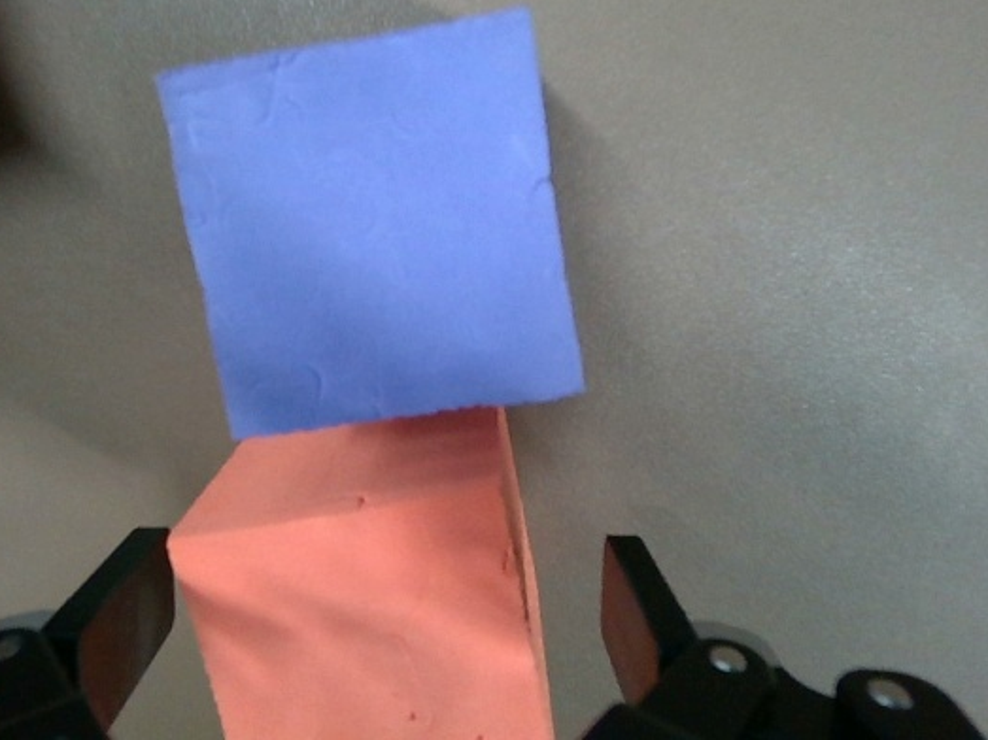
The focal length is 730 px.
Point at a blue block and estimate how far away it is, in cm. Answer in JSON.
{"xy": [367, 193], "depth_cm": 11.2}
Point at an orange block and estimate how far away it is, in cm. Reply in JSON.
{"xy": [356, 569], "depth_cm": 12.7}
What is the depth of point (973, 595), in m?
0.185
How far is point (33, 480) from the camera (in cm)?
19.5
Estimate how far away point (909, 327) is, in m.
0.171
